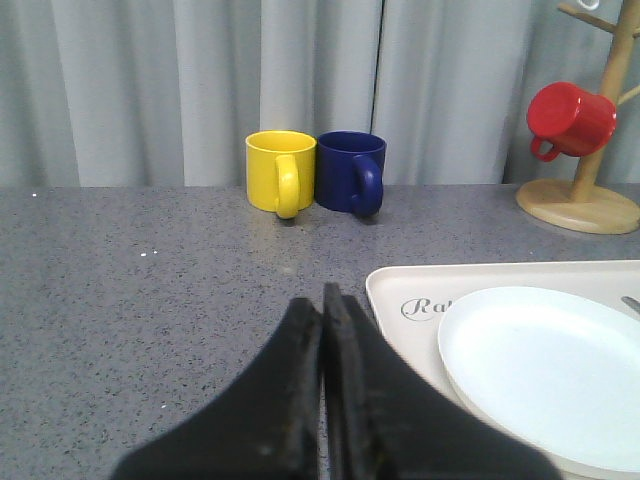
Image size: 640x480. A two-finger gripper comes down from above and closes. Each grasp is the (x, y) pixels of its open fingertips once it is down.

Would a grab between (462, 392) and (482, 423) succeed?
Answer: No

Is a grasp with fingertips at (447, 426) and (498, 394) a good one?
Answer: Yes

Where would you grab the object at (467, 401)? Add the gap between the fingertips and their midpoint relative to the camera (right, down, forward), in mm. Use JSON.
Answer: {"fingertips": [[452, 411], [479, 393]], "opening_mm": 29, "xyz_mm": [100, 127, 340]}

